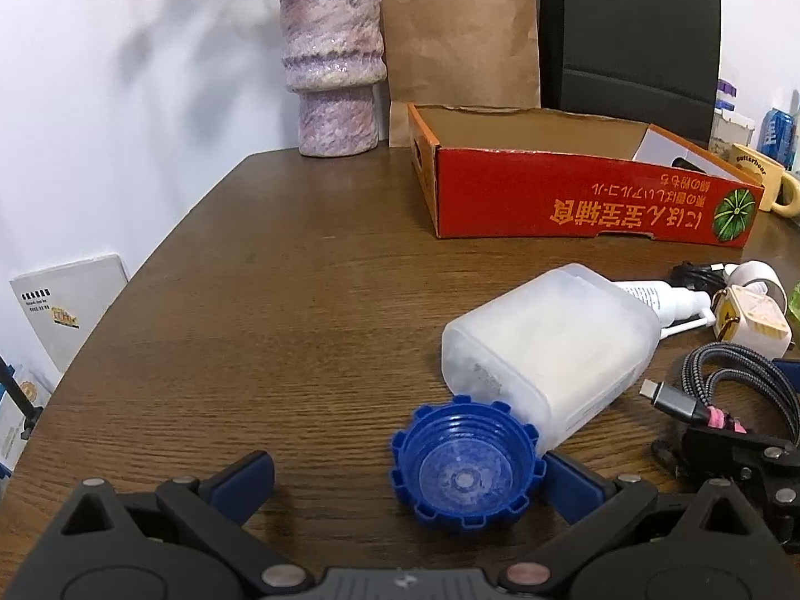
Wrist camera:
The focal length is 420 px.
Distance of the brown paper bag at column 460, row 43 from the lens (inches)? Around 16.8 in
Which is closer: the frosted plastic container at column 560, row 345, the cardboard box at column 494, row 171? The frosted plastic container
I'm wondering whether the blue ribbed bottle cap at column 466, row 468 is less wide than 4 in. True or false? True
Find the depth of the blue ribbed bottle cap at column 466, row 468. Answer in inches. Around 5.6 in
